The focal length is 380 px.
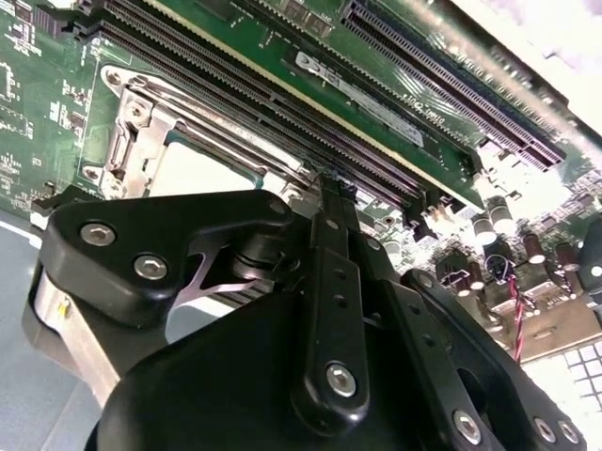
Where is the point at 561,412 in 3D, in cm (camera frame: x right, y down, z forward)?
(5.9, 4.3, 8.3)

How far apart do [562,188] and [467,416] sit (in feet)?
0.386

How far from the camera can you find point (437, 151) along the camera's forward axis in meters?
0.124

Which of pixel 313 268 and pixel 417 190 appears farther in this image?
pixel 417 190

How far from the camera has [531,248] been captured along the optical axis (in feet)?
0.521

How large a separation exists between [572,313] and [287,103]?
15.1 centimetres

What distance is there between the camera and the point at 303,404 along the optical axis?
60 mm

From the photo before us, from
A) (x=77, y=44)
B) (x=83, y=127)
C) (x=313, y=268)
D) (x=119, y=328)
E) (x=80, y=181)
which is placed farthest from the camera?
(x=80, y=181)

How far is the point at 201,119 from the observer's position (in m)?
0.141

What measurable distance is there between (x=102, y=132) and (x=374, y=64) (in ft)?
0.377

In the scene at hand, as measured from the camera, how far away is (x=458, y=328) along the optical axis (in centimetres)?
10.0

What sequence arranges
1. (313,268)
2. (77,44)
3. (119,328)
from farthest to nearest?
(77,44) → (313,268) → (119,328)

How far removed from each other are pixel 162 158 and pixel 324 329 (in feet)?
0.368

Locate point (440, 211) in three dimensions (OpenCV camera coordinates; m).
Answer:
(0.054, -0.004, 0.142)

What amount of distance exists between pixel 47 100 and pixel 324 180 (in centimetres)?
11.6

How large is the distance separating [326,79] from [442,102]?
45 millimetres

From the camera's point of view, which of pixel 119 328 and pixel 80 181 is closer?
pixel 119 328

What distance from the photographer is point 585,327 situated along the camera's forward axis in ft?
0.505

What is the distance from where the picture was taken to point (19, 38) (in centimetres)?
13.3

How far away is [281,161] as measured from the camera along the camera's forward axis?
15.1cm

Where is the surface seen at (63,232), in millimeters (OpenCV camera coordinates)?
(-44, 2, 70)

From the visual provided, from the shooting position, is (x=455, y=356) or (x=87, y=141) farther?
(x=87, y=141)

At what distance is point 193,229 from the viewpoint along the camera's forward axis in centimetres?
8.8
